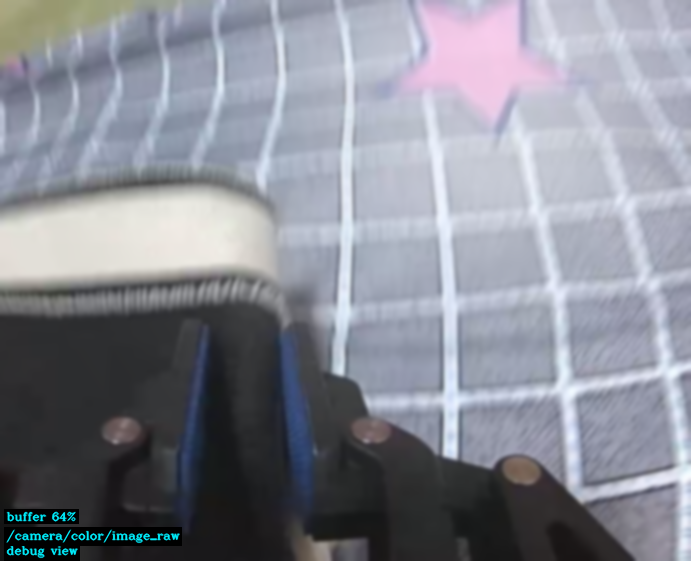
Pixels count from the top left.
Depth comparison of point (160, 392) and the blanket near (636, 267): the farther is the blanket near (636, 267).
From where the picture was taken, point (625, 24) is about 24.3 cm away.
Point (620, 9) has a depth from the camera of 24.3 cm.
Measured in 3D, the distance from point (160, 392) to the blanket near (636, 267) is 18.4 cm.
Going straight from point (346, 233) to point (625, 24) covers 22.3 cm.
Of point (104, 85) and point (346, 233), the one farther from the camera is point (104, 85).
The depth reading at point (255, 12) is 29.1 cm.
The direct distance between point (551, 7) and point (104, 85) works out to 32.2 cm.
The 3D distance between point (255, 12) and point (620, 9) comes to 24.4 cm.
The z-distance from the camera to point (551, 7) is 25.4 cm.
